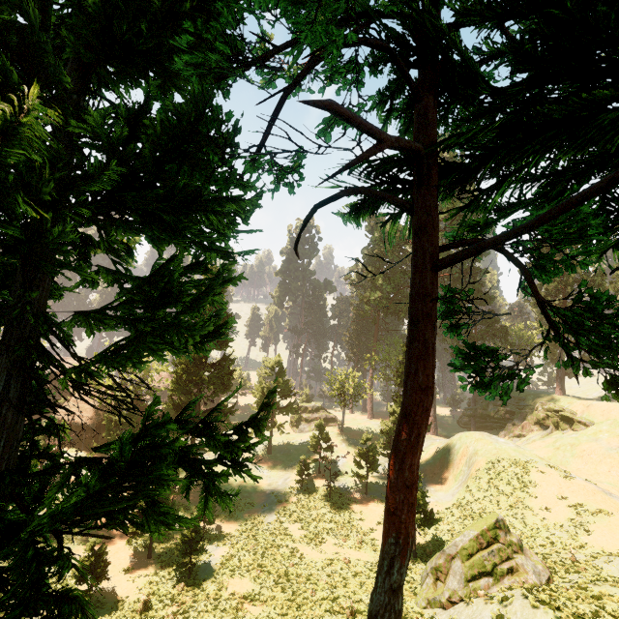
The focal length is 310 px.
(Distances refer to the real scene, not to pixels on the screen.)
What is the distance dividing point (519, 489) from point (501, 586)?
1571cm

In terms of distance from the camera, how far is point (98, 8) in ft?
15.4

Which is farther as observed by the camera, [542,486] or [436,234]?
[542,486]

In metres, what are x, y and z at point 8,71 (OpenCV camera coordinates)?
(-3.69, -2.92, 3.79)

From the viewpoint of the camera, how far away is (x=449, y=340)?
56.2 meters

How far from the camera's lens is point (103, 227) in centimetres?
521

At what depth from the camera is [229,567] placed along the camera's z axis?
19609mm

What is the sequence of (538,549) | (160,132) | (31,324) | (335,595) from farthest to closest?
(538,549) → (335,595) → (31,324) → (160,132)

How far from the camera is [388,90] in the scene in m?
7.30

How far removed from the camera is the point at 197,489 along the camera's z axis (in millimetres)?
33875

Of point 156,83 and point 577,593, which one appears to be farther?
point 577,593

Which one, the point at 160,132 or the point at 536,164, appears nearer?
the point at 160,132

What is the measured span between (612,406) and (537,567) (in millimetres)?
30563

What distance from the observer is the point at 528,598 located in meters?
12.8

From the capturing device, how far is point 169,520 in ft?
12.6

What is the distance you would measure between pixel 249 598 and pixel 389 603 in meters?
15.8

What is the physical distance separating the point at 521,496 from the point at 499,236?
104 ft

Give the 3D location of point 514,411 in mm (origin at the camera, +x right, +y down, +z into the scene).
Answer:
(31477, 15701, 47625)

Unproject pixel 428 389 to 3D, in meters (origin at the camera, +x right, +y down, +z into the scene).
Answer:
(2.26, 1.51, 5.85)

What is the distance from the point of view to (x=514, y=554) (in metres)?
15.6

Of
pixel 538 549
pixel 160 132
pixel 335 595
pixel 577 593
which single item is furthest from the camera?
pixel 538 549

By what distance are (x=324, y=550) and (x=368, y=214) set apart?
25.4 metres

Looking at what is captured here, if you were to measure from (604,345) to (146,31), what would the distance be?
361 inches
